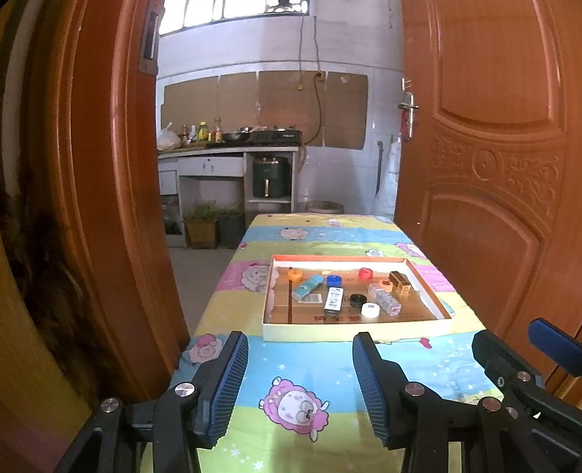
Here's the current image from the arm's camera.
**Question:** Quick one: depth of the spot at <85, 195>?
**Answer:** 18 centimeters

**Question:** Ranking the spot at <368, 352> and the spot at <202, 357> by distance from the camera, which comes out farther?
**Answer:** the spot at <202, 357>

**Question:** Find the distance between the spot at <231, 371> and the camera.
**Answer:** 9 centimeters

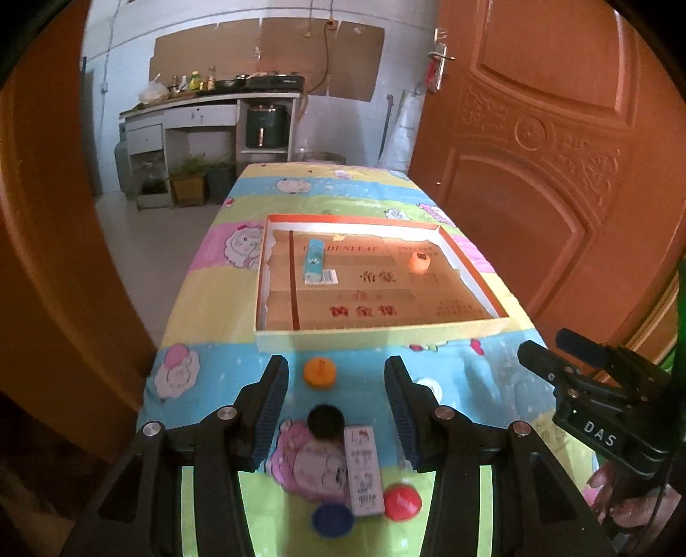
**Question:** Quick one: depth of the spot at <445, 438>?
**Answer:** 7 centimeters

**Question:** Ranking the spot at <177, 120> and the spot at <221, 311> by distance from the camera, which comes out farther?
**Answer:** the spot at <177, 120>

**Question:** Find the distance between the spot at <240, 220> and the camera.
**Answer:** 43 centimeters

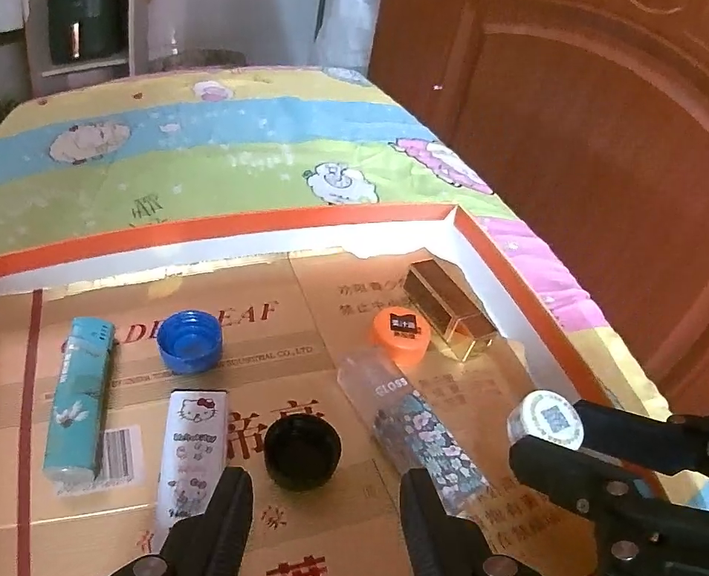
**Question:** Quick one: depth of the spot at <373, 360>?
**Answer:** 20 centimeters

**Question:** Ranking the spot at <496, 403> and the spot at <105, 25> by distance from the camera, which comes out farther?
**Answer:** the spot at <105, 25>

**Question:** Find the distance between the spot at <56, 246> and the camera.
**Answer:** 20 centimeters

